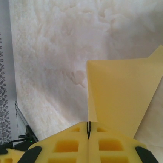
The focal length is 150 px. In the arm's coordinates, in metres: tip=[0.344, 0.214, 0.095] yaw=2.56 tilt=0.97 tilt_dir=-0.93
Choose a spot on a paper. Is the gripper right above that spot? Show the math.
Paper: pixel (126, 91)
Spot straight below the gripper: (159, 102)
Gap right in the image ≈ -0.024 m
Gap up in the image ≈ 0.009 m
Image right, in the arm's axes = (cos(yaw), sin(yaw)) = (cos(2.56), sin(2.56)) = (-0.836, 0.549)
Image up, in the arm's axes = (-sin(yaw), cos(yaw)) = (-0.549, -0.836)
Move = gap right × image right + gap up × image up = -0.024 × (-0.836, 0.549) + 0.009 × (-0.549, -0.836) = (0.015, -0.021) m
Target = tip + move = (0.344, 0.214) + (0.015, -0.021) = (0.359, 0.193) m
Distance to move = √(0.015² + (-0.021)²) = 0.026 m
Lined up (within 0.02 m)? 0.026 ≥ 0.02, so no
